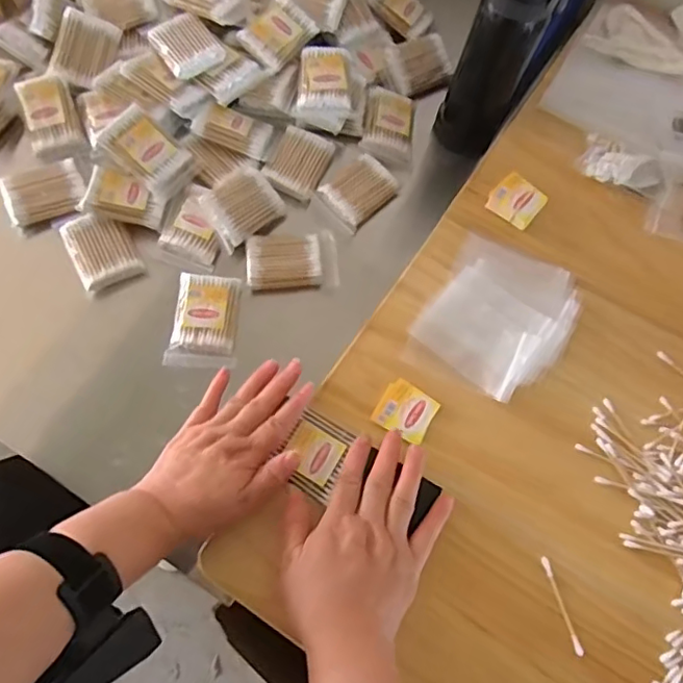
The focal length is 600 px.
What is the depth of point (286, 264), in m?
0.600
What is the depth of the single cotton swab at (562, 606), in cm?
47.5
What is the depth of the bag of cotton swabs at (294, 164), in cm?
64.8
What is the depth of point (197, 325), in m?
0.575
